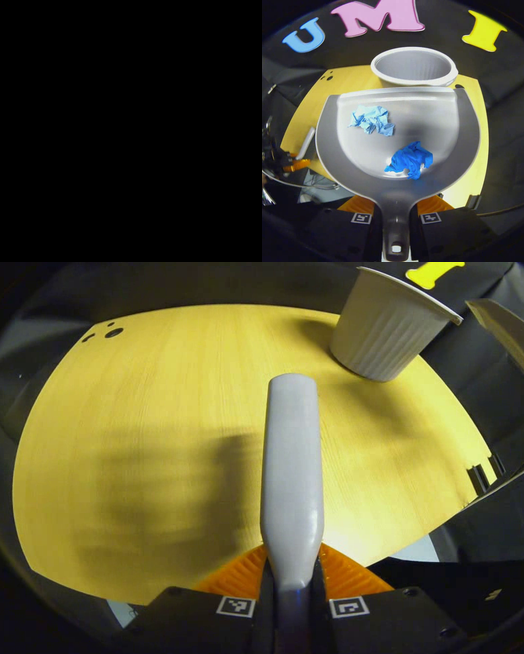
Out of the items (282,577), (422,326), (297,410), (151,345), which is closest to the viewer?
(282,577)

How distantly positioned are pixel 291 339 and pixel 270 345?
6.4 cm

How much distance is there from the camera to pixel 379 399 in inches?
13.40

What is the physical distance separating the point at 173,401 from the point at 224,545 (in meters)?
0.229

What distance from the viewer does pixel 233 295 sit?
439mm

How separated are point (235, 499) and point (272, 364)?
0.880ft

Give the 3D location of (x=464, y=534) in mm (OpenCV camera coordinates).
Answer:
(1017, 485, 671)

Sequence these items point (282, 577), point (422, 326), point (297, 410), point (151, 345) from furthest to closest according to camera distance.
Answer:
1. point (151, 345)
2. point (422, 326)
3. point (297, 410)
4. point (282, 577)

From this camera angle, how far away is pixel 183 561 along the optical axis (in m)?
0.193

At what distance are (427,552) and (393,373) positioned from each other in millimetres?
1194

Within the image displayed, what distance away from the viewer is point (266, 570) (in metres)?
0.105

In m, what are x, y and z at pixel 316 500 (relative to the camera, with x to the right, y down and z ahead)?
(0.029, 0.026, 0.111)

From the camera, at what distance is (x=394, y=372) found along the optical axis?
333mm

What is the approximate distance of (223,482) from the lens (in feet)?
0.789

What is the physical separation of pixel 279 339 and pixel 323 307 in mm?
305

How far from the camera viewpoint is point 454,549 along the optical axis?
28.59 inches

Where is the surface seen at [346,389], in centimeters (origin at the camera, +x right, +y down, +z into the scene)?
(14.8, -13.9, 34.1)

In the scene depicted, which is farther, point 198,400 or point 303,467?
point 198,400

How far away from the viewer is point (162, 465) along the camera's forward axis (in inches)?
9.48

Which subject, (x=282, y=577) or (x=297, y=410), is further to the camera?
(x=297, y=410)

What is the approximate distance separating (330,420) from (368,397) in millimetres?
115

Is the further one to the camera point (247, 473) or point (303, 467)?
point (247, 473)

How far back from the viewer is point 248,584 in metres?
0.091
